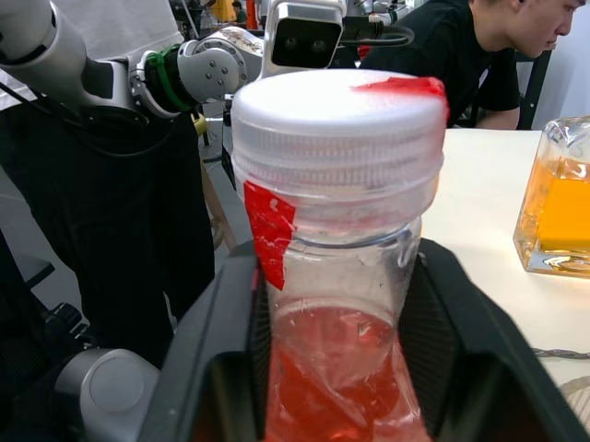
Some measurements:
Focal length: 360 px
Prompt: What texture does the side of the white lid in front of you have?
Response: It has fine vertical ridges around its side.

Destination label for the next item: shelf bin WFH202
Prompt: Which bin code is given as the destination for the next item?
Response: Shelf bin WFH202

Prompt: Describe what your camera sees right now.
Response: A gripper is around a clear container with a white lid and red contents, with a pale table, a glass vessel of orange liquid, a robot arm and people in the background.

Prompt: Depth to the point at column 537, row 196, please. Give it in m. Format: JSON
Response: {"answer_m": 0.290}

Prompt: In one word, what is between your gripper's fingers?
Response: Bottle

